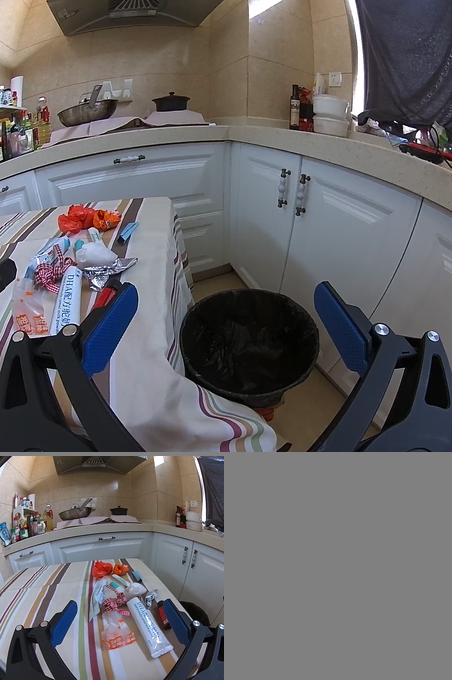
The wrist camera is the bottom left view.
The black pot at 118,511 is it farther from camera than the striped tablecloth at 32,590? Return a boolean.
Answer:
True
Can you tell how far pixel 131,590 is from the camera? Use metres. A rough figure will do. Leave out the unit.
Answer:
0.24
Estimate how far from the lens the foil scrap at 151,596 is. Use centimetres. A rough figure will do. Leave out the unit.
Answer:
23
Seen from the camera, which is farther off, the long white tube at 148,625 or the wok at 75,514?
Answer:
wok
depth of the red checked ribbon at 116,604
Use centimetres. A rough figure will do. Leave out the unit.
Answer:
22
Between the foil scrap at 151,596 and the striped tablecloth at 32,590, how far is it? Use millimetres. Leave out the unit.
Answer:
390
